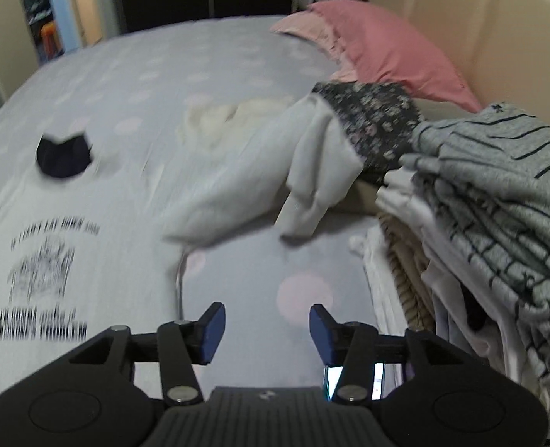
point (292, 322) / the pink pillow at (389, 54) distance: 28 inches
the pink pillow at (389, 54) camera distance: 25 inches
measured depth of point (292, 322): 14 inches
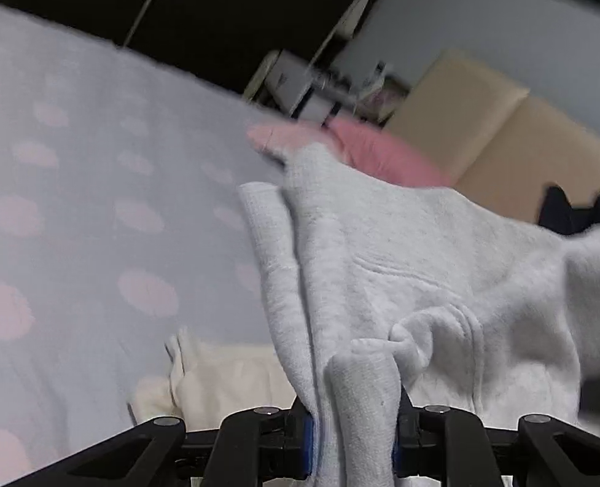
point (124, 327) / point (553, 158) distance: 42 inches
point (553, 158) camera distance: 40 inches
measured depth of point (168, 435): 3 inches
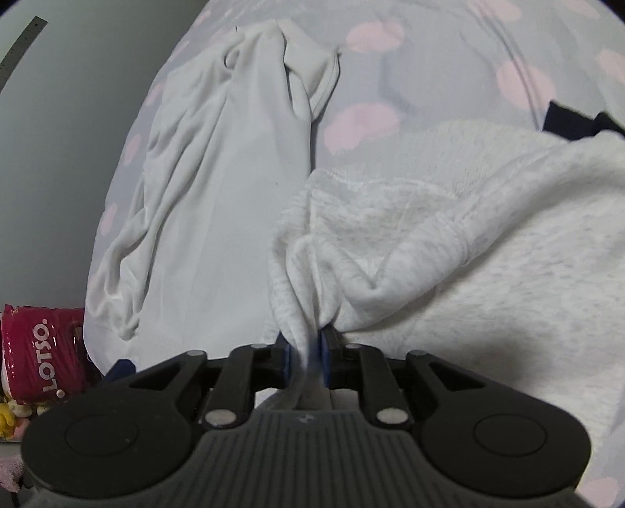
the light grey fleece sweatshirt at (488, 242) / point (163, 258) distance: 13 inches
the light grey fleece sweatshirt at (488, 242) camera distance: 5 inches
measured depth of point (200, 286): 11 inches
